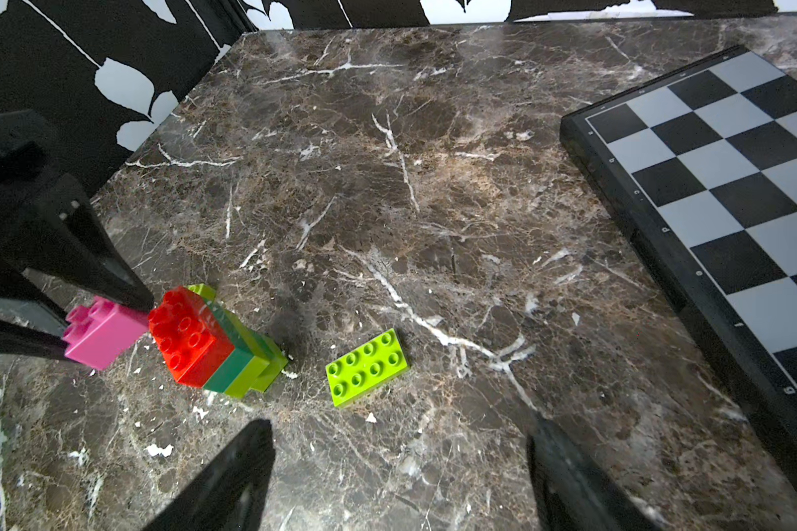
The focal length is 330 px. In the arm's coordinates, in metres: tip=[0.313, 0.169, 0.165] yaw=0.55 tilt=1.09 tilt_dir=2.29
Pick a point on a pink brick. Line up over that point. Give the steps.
Pink brick: at (104, 328)
Going straight down, the gripper lands at: (473, 464)
Error right in the image ≈ -0.167 m
Error up in the image ≈ 0.051 m
Image right, in the arm's axes = (cos(yaw), sin(yaw)) = (cos(0.55), sin(0.55)) = (0.853, 0.523)
Image up, in the arm's axes = (-sin(yaw), cos(yaw)) = (-0.523, 0.853)
Move = error right × image right + error up × image up = -0.167 × (0.853, 0.523) + 0.051 × (-0.523, 0.853) = (-0.169, -0.044) m
New position = tip + move = (0.313, 0.169) + (-0.169, -0.044) = (0.144, 0.125) m
Length of the move = √((-0.169)² + (-0.044)²) = 0.175 m
Lined up to begin with (within 0.02 m)? 0.175 ≥ 0.02, so no
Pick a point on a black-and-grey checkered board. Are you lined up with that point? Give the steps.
Black-and-grey checkered board: at (751, 162)
Going straight down, the gripper lands at: (473, 464)
Error right in the image ≈ 0.208 m
Error up in the image ≈ 0.155 m
Image right, in the arm's axes = (cos(yaw), sin(yaw)) = (cos(0.55), sin(0.55)) = (0.853, 0.523)
Image up, in the arm's axes = (-sin(yaw), cos(yaw)) = (-0.523, 0.853)
Move = error right × image right + error up × image up = 0.208 × (0.853, 0.523) + 0.155 × (-0.523, 0.853) = (0.096, 0.241) m
New position = tip + move = (0.313, 0.169) + (0.096, 0.241) = (0.409, 0.410) m
Length of the move = √(0.096² + 0.241²) = 0.259 m
Lined up (within 0.02 m)? 0.259 ≥ 0.02, so no
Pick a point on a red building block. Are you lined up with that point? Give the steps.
Red building block: at (193, 343)
Going straight down, the gripper lands at: (473, 464)
Error right in the image ≈ -0.155 m
Error up in the image ≈ 0.057 m
Image right, in the arm's axes = (cos(yaw), sin(yaw)) = (cos(0.55), sin(0.55)) = (0.853, 0.523)
Image up, in the arm's axes = (-sin(yaw), cos(yaw)) = (-0.523, 0.853)
Move = error right × image right + error up × image up = -0.155 × (0.853, 0.523) + 0.057 × (-0.523, 0.853) = (-0.162, -0.032) m
New position = tip + move = (0.313, 0.169) + (-0.162, -0.032) = (0.151, 0.137) m
Length of the move = √((-0.162)² + (-0.032)²) = 0.165 m
Lined up (within 0.02 m)? 0.165 ≥ 0.02, so no
